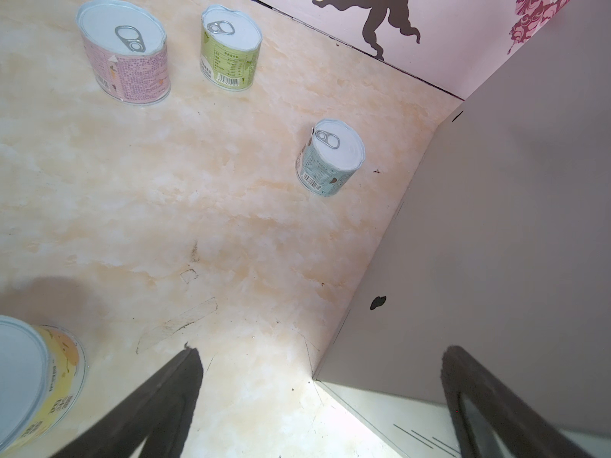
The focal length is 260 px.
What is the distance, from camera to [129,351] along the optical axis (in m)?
0.225

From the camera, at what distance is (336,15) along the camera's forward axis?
51.2 cm

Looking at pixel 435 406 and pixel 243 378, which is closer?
pixel 435 406

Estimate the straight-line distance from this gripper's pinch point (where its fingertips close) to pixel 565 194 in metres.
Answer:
0.153

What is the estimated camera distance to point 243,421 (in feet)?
0.769

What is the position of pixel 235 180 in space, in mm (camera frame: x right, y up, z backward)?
(-83, 56, -314)

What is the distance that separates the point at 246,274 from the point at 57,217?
0.171 metres

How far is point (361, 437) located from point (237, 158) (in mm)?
318

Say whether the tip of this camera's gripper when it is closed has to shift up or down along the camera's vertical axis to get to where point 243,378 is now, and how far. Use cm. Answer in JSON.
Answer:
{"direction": "down", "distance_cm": 8.1}

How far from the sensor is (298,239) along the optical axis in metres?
0.315

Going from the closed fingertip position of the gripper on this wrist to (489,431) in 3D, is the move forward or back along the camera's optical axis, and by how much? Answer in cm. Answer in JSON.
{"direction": "back", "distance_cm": 1.7}

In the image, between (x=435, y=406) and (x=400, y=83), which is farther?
(x=400, y=83)

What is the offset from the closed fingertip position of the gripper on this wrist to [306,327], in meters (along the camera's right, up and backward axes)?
(-0.002, -0.052, -0.185)

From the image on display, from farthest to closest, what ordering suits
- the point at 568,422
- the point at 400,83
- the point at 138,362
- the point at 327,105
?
the point at 400,83 → the point at 327,105 → the point at 138,362 → the point at 568,422

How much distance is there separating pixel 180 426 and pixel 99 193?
0.249 metres

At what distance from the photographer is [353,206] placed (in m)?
0.366

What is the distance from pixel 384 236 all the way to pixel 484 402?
0.294m

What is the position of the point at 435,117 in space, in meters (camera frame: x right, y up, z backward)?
(0.288, 0.230, -0.540)

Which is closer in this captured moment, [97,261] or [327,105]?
[97,261]

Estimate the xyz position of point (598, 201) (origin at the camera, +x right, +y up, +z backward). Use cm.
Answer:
(13.6, 1.2, -11.1)

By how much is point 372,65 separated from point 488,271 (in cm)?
51.7

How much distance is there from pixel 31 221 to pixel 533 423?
1.114 feet

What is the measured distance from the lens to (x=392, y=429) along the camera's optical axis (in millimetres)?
211

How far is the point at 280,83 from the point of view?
15.91 inches

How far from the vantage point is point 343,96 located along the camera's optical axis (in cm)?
45.1

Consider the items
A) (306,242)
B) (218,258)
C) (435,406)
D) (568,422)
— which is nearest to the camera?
(568,422)

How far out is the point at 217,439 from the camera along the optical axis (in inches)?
8.82
